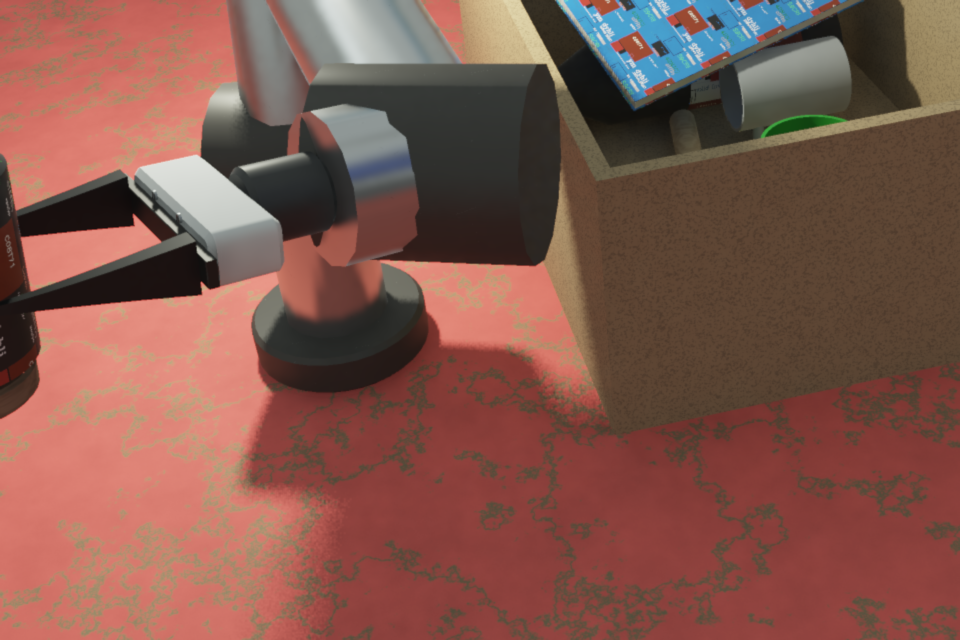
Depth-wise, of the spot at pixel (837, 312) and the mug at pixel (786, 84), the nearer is the spot at pixel (837, 312).
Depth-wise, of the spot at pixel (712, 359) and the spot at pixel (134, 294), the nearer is the spot at pixel (134, 294).
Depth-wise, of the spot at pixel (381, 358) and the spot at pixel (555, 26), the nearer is the spot at pixel (381, 358).
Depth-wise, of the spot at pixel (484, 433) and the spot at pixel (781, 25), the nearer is the spot at pixel (484, 433).
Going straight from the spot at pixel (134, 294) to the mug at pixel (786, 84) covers 0.786 m.
